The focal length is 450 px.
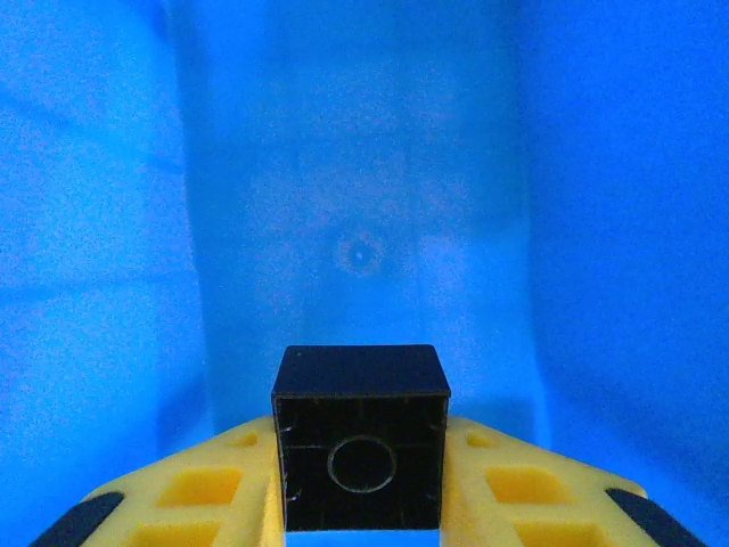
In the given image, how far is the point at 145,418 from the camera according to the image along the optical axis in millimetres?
130

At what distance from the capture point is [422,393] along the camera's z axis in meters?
0.078

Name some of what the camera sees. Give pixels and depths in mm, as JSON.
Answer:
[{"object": "black brick", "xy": [360, 455], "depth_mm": 85}]

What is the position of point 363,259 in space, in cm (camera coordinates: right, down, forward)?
(0.2, -0.6, 16.7)

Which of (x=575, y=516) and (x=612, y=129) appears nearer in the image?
(x=575, y=516)

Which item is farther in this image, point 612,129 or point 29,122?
point 612,129

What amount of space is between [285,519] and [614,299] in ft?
0.336

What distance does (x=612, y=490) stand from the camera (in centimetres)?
6.2

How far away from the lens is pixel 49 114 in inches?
4.01

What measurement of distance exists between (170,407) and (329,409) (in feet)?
0.277

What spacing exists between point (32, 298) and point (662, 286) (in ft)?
0.466

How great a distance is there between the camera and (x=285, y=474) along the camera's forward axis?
7.8 cm

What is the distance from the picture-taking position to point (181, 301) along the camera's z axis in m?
0.156

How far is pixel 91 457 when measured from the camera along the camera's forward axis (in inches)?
4.22

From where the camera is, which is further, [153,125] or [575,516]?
[153,125]

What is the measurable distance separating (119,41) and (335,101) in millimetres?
70

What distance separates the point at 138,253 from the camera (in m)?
0.133

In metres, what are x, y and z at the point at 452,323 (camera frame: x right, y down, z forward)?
(0.036, 0.018, 0.168)
